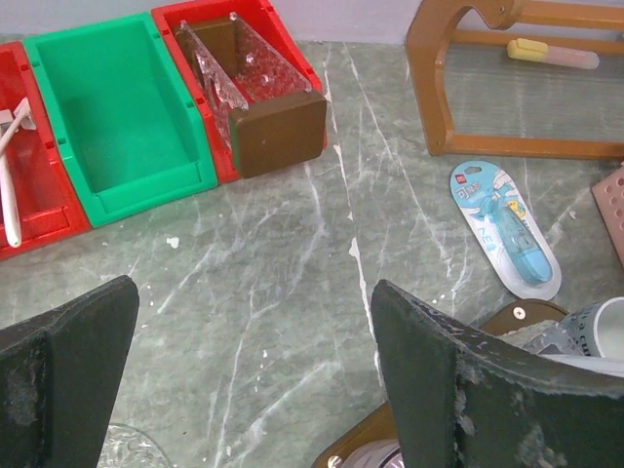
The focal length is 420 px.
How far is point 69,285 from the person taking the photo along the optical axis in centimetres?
35.5

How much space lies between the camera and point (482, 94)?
545 millimetres

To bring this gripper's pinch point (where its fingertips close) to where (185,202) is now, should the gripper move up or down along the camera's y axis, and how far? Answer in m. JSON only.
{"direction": "up", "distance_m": 0.050}

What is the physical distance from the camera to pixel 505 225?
45.8 centimetres

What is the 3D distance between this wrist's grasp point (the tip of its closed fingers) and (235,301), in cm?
24.2

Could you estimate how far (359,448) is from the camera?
32.6 cm

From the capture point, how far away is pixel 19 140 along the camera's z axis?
394 millimetres

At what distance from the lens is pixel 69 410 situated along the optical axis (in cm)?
9.3

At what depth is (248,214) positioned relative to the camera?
419mm

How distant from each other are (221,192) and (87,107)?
0.571 feet

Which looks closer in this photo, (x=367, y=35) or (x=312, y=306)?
(x=312, y=306)

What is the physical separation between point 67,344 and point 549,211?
517 millimetres

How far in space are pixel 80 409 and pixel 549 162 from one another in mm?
558

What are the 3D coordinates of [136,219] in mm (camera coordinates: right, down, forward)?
(-170, -14, 393)

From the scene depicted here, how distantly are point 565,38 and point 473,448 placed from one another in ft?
2.137

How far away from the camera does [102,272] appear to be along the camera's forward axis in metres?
0.366

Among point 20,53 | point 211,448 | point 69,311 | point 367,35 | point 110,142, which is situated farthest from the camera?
point 367,35

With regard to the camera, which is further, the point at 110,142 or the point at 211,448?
the point at 110,142

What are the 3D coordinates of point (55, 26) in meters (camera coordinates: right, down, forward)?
(-0.300, -0.242, 0.461)

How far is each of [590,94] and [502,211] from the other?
25.6 cm

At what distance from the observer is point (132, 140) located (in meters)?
0.423

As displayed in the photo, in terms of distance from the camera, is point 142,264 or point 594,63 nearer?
point 142,264

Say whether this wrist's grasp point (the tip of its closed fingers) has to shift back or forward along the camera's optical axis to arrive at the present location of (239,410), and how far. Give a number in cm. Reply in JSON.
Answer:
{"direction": "forward", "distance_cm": 19.7}

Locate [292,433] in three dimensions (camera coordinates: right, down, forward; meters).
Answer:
(-0.016, 0.165, 0.346)

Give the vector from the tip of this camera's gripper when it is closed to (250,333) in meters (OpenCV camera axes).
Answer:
(-0.035, 0.071, 0.224)

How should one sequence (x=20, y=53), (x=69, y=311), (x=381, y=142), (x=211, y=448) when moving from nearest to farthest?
(x=69, y=311)
(x=211, y=448)
(x=20, y=53)
(x=381, y=142)

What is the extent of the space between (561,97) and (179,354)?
561 mm
